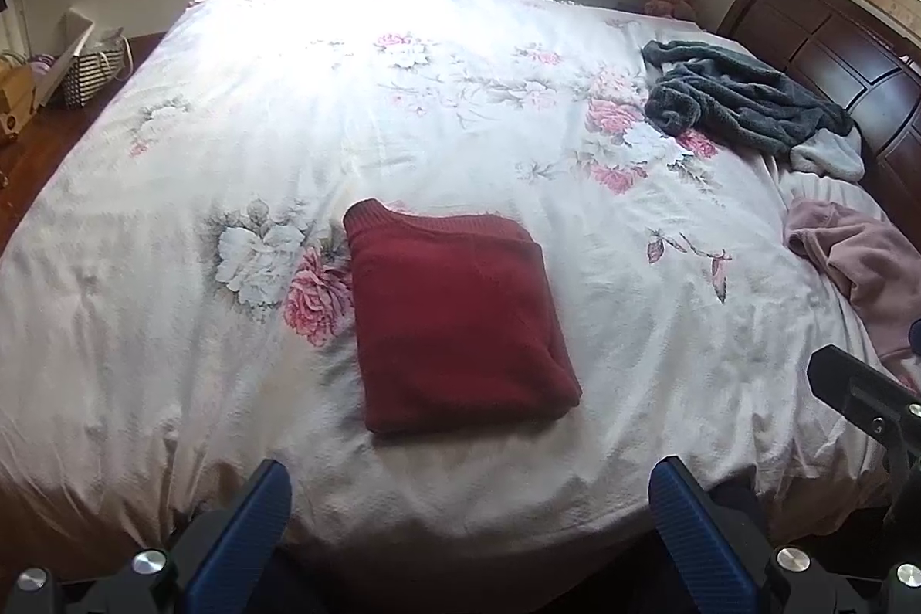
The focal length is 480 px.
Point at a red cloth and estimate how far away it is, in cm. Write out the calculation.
Location: (454, 310)
Edges: (355, 320), (552, 299)
Size in pixels = √((552 - 355)² + (320 - 299)²) = 198 px
Physical size ≈ 23.0 cm
Distance = focal length · physical size / size in pixels = 480 · 23.0 / 198 = 55.8 cm
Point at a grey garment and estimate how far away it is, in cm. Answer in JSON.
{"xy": [720, 91], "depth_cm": 96.6}
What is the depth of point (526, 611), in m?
0.643
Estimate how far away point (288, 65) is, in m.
0.926
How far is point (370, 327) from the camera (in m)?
0.492
